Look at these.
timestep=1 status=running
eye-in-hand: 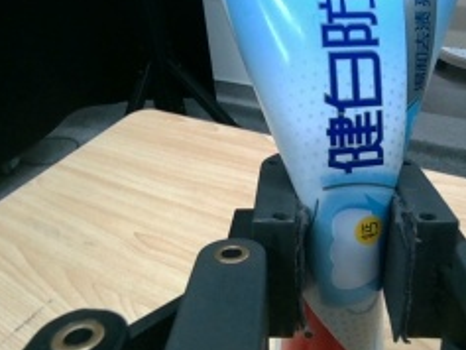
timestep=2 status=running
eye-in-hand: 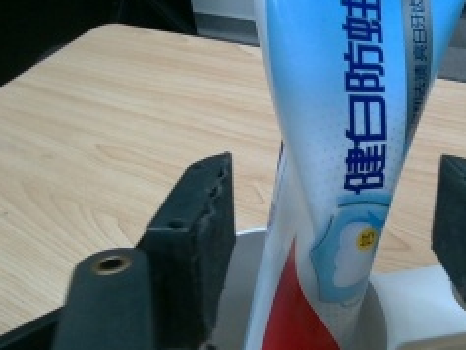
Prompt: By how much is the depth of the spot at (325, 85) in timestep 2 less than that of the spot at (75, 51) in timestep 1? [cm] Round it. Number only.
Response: 136

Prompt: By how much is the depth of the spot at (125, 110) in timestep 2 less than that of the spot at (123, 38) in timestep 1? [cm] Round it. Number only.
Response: 115

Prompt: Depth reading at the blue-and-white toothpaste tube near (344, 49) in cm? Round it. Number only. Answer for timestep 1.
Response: 7

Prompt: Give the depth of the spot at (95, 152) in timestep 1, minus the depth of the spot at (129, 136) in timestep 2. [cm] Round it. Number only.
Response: 14

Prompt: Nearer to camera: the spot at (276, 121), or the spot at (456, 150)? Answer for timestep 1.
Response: spot at (276, 121)

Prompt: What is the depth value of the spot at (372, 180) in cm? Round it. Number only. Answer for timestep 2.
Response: 8

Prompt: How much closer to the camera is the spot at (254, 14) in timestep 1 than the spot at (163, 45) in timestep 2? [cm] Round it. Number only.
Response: 40

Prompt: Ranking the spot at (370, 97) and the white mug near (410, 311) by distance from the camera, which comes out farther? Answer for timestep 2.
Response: white mug near (410, 311)

